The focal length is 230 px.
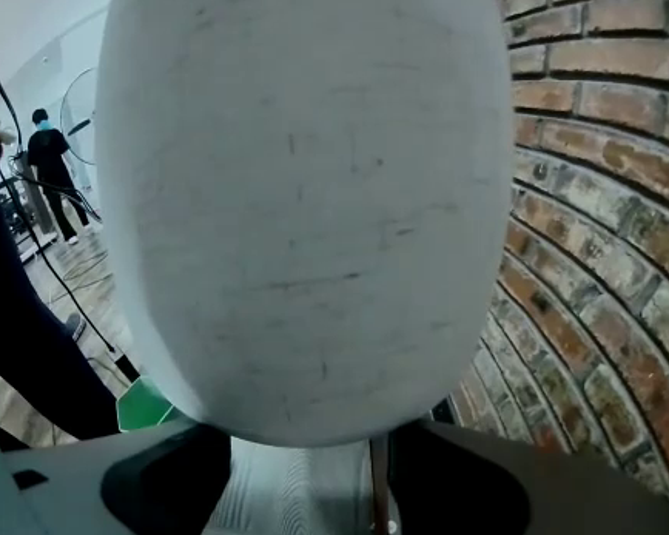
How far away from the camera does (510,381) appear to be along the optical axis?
0.334m

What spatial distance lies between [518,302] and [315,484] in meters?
0.406

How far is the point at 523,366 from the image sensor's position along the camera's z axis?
1.033 ft

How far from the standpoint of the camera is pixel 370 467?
0.200 metres

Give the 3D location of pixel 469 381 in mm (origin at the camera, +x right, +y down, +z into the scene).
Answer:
(308, 243, 453)

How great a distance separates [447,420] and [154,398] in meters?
0.630

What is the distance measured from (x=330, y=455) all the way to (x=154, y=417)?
201mm

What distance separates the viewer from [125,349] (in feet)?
2.277

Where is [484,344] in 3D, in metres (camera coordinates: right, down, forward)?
(0.308, 0.146, 0.421)

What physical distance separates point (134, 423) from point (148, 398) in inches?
1.24

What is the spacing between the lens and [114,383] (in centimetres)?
56.3

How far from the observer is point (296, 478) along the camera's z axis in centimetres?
18.6

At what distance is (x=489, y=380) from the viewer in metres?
0.390

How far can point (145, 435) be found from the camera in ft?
0.142

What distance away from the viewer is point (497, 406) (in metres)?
0.354

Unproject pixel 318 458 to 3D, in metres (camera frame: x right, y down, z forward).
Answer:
(-0.014, 0.209, 0.207)
